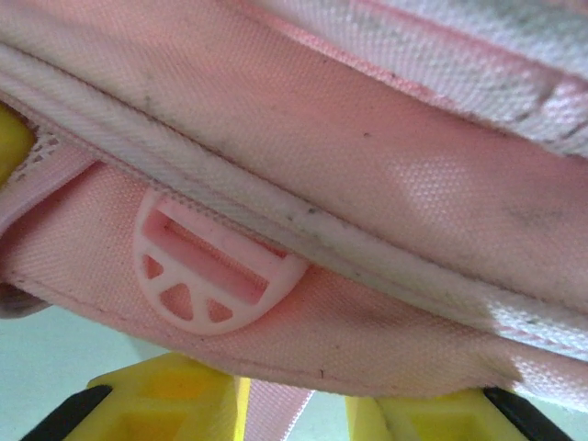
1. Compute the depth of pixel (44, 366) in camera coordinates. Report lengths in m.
Roughly 0.162 metres.
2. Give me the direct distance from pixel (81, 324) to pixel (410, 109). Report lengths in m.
Roughly 0.165 metres.
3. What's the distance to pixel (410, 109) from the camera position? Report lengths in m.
Roughly 0.055 metres.
